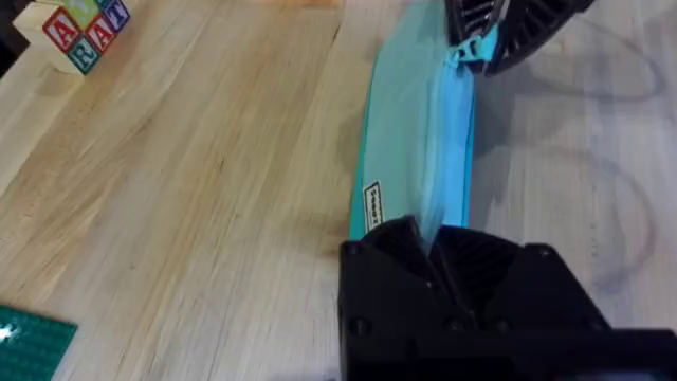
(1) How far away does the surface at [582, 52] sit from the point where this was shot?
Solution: The depth is 0.343 m.
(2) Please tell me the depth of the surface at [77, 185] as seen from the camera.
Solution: Approximately 0.321 m.
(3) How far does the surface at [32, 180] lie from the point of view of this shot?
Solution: It's roughly 0.327 m from the lens.
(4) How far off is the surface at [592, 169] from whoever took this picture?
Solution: 0.292 m from the camera.
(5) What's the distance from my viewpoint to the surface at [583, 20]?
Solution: Its depth is about 0.360 m.
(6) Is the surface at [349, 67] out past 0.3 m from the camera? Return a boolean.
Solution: True
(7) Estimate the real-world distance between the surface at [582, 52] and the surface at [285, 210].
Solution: They're about 0.297 m apart.
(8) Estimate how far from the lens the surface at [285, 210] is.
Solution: The camera is 0.296 m from the surface at [285, 210].
